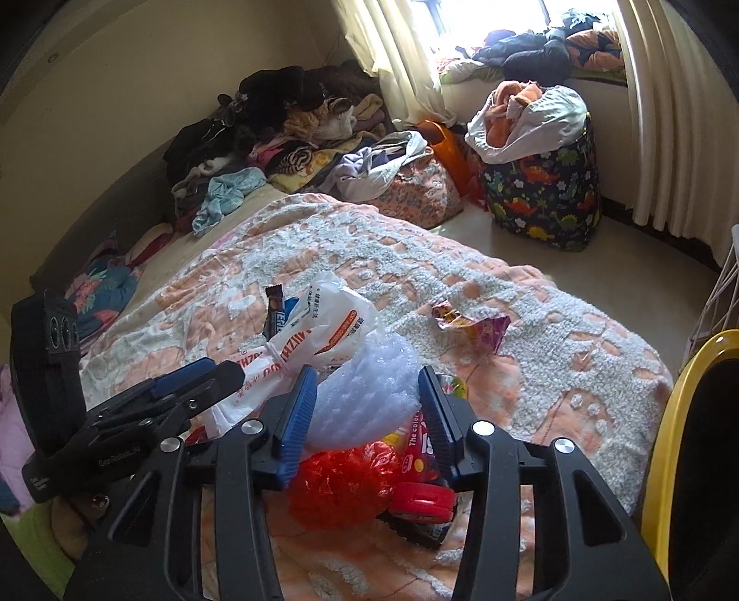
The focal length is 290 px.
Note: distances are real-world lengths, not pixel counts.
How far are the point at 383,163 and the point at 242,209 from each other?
2.061 feet

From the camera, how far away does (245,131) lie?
1239 mm

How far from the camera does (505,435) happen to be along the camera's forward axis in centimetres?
7.0

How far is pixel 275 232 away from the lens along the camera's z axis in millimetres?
565

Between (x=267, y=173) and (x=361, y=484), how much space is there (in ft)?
5.266

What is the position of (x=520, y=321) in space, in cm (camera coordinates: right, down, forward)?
(13.2, 1.5, 21.9)

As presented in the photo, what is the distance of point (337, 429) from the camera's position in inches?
4.43

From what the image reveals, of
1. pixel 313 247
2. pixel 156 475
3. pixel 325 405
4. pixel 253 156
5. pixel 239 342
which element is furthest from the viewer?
pixel 253 156

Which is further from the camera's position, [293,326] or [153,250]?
[153,250]

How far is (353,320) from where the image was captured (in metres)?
0.186

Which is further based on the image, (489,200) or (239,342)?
(489,200)

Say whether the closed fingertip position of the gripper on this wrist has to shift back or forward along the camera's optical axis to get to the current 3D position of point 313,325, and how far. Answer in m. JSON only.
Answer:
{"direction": "forward", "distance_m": 0.068}

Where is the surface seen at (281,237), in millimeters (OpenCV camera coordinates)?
(-171, -129, 533)

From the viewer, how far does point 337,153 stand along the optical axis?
1429 millimetres

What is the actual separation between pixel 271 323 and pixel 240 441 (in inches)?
7.95

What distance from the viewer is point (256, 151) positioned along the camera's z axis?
132.0 centimetres

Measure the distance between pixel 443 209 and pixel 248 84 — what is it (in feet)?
4.403

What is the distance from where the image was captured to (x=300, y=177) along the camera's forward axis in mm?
1405

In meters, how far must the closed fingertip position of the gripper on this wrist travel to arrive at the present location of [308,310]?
0.093

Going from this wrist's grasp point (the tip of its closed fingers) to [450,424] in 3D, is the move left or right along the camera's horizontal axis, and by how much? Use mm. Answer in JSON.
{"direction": "right", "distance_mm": 24}

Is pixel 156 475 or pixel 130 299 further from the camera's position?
pixel 130 299

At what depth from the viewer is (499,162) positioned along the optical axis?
79.2 cm

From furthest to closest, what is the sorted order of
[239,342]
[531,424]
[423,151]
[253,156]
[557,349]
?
[253,156]
[423,151]
[239,342]
[557,349]
[531,424]

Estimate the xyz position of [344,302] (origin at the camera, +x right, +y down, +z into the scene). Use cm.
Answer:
(-1.6, -0.1, 19.5)

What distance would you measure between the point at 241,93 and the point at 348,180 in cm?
93.8

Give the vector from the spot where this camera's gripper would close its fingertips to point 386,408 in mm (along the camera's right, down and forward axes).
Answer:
(7, 7, -18)

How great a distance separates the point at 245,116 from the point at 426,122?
99.7 centimetres
